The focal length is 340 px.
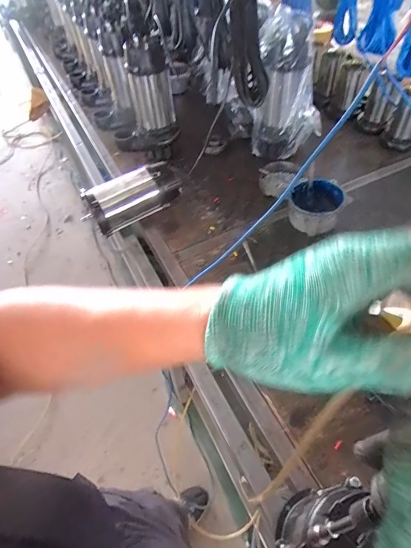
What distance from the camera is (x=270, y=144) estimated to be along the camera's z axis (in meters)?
1.120

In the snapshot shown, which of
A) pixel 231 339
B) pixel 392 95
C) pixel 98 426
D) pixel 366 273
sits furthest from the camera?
pixel 98 426

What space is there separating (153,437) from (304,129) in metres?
1.296

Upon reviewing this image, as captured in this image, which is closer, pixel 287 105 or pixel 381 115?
pixel 287 105

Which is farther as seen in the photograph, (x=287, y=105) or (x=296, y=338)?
(x=287, y=105)

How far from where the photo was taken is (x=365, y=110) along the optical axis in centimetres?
122.8

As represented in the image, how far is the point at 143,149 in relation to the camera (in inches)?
45.33

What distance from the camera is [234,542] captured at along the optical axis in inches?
43.89

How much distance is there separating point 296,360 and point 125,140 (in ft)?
3.728

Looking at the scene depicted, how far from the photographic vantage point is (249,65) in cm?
81.2

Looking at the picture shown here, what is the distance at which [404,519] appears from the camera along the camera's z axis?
0.537 feet

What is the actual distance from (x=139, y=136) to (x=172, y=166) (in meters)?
0.150

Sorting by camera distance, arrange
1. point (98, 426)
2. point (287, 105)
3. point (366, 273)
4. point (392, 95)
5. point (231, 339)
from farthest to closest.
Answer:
1. point (98, 426)
2. point (392, 95)
3. point (287, 105)
4. point (231, 339)
5. point (366, 273)

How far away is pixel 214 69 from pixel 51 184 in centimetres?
197.7

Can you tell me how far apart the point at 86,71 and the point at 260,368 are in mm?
1659

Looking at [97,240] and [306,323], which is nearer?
[306,323]

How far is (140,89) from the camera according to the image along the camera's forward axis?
3.361 feet

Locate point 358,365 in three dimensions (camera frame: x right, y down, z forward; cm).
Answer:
(7.0, 4.2, 15.6)

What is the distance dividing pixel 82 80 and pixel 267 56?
0.940m

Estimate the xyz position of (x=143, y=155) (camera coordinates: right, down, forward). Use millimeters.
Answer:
(-211, -406, 1171)

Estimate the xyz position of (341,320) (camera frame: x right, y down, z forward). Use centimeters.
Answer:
(6.7, 2.3, 16.8)

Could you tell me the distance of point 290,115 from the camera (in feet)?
3.445

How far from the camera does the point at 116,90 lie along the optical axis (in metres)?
1.272
